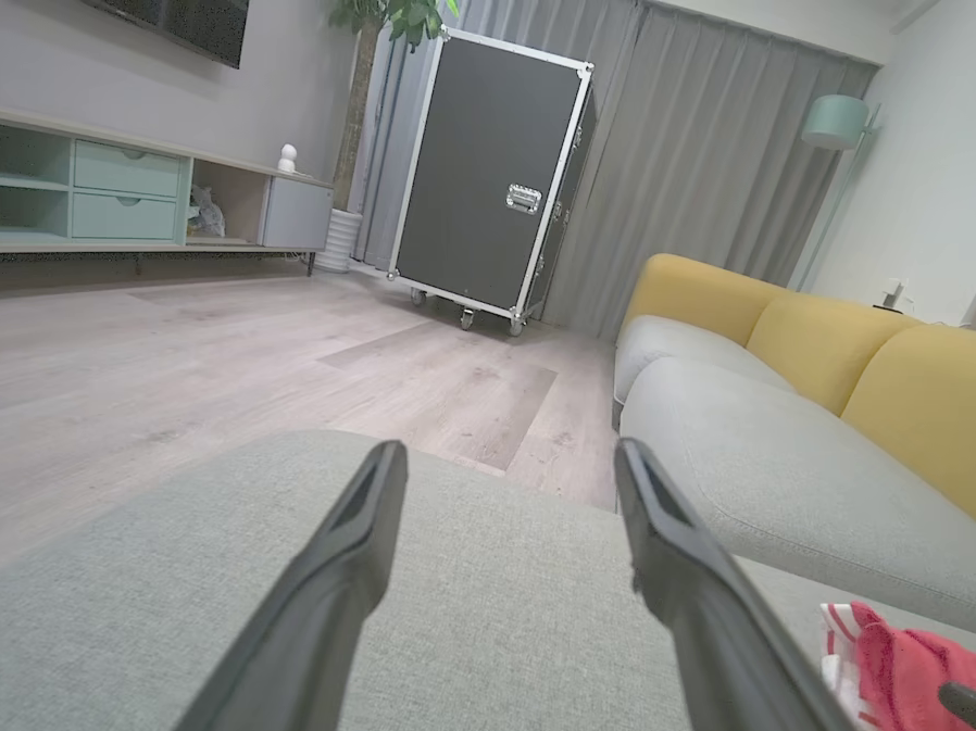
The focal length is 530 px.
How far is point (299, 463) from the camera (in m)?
0.419
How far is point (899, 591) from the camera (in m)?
0.610
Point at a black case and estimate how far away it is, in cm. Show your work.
Position in the image: (489, 173)
Edges: (456, 304), (524, 47)
Span in pixels = √((524 - 456)² + (304 - 47)²) = 266 px
Actual span ≈ 117.9 cm
Distance from the camera = focal length × actual span / span in pixels = 530 × 117.9 / 266 = 234.9 cm
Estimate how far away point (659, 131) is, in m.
3.313
